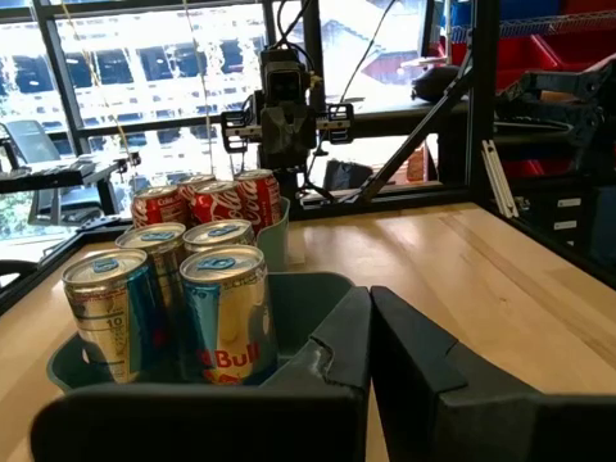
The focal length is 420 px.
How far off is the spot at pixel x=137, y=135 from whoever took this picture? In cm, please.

About 344.2 centimeters from the camera.

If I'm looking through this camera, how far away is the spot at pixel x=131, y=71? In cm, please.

It's about 337.7 centimeters away.

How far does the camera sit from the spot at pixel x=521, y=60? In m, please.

Approximately 2.444 meters.

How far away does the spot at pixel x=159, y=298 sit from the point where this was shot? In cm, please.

Depth: 29.6 centimeters.

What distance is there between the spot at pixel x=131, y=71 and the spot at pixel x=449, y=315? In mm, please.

About 3607 millimeters, straight-line.

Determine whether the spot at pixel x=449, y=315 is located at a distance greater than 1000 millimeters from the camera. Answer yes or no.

No

